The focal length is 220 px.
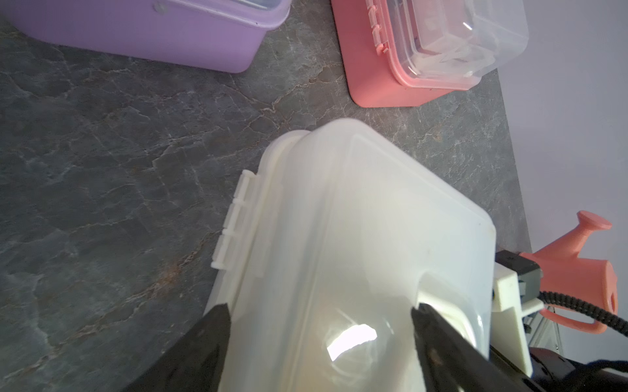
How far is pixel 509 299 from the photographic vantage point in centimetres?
16.2

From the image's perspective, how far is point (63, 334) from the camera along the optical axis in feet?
0.417

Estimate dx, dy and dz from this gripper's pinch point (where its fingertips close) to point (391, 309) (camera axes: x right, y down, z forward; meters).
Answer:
(0.033, -0.002, 0.003)

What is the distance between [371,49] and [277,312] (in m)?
0.226

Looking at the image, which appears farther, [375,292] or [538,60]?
[538,60]

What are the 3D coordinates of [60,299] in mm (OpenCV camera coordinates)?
(-149, 58, 128)

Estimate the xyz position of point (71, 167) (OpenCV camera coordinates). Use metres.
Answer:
(-0.150, -0.015, 0.135)

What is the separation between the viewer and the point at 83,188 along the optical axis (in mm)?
137

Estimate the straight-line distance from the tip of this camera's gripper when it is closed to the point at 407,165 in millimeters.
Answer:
79

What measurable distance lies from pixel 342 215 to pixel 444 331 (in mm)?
51

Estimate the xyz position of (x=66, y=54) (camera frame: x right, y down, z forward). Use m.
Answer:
(-0.158, -0.082, 0.139)

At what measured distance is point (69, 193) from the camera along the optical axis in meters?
0.133

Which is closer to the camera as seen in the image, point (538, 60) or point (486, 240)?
point (486, 240)

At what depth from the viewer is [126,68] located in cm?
15.3

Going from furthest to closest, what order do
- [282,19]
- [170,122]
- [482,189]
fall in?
[482,189], [170,122], [282,19]

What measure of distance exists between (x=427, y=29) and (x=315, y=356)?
232mm

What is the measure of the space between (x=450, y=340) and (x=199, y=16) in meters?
0.184

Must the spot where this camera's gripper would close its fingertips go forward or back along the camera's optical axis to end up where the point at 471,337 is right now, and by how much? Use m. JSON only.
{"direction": "forward", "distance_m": 0.031}

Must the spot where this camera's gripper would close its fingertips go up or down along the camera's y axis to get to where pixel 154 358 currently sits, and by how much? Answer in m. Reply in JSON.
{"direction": "down", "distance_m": 0.053}

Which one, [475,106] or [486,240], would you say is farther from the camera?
[475,106]

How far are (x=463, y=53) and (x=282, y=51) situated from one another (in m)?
0.167

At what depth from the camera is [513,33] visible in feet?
0.655

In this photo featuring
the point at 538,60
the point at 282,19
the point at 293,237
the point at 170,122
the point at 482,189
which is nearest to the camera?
the point at 293,237

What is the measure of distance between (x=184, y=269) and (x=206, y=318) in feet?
0.311

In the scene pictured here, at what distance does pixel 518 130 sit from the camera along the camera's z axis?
0.512m

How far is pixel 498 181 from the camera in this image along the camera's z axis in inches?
18.02

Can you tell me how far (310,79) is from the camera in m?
0.232
